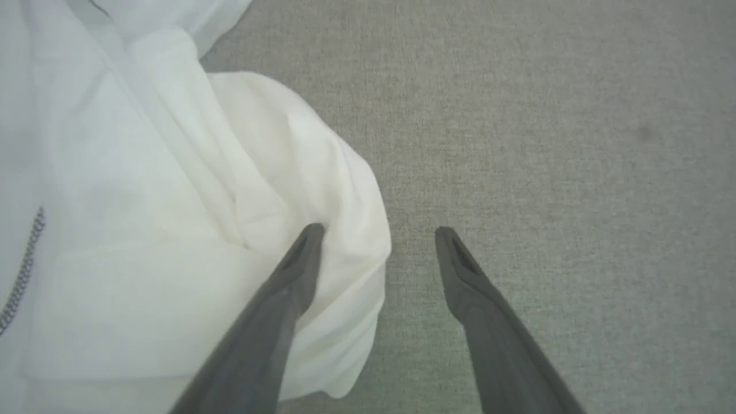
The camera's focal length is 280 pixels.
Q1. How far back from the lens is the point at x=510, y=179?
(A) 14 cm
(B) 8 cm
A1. (A)

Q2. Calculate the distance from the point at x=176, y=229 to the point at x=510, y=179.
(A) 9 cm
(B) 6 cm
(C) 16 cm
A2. (C)

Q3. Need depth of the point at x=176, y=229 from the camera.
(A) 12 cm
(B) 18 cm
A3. (A)

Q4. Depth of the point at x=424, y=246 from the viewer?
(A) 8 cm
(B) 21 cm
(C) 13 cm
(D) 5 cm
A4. (C)

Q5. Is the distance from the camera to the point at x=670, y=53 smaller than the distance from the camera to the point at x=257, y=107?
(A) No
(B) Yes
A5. (A)

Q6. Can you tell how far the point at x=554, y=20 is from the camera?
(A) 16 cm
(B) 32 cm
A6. (A)

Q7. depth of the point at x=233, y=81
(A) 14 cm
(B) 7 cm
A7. (A)

